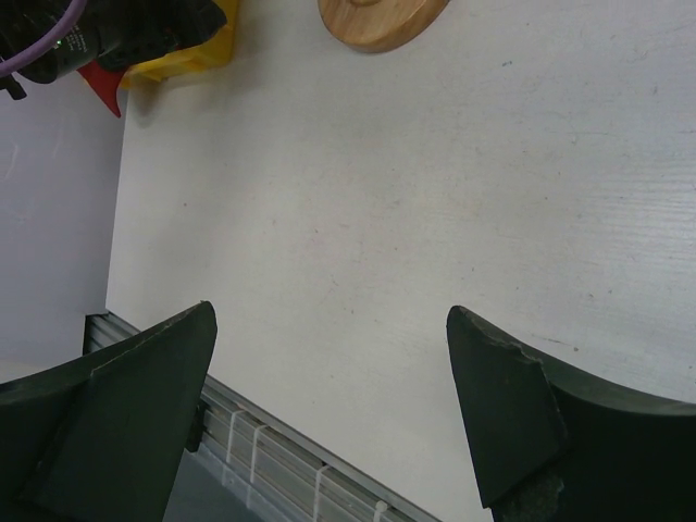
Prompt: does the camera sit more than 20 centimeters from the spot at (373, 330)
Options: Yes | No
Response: Yes

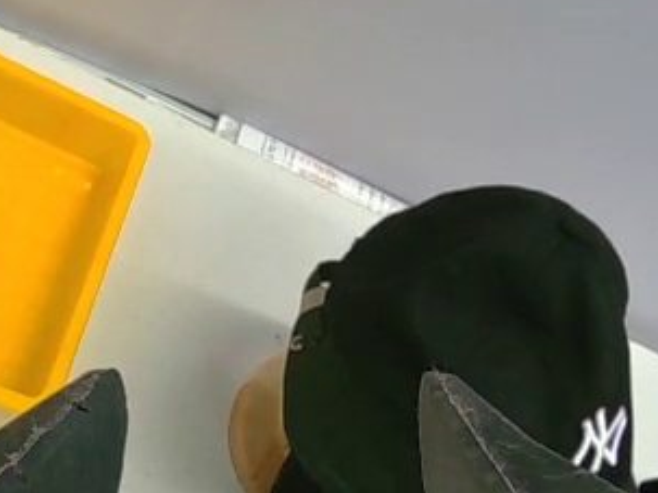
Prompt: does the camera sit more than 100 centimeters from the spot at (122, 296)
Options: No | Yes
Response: No

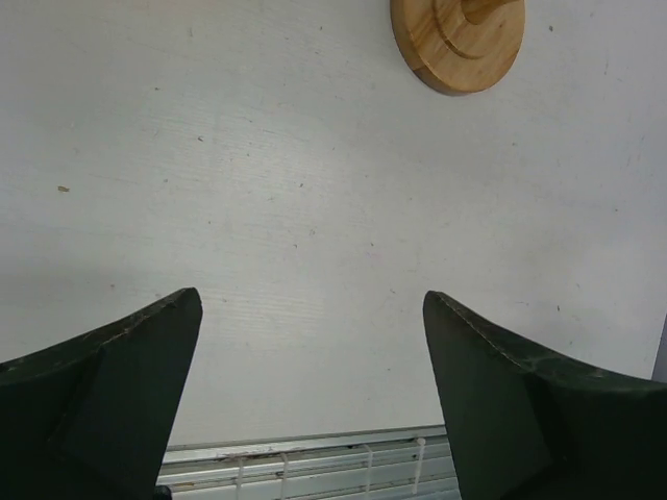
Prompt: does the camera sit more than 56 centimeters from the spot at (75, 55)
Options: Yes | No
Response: No

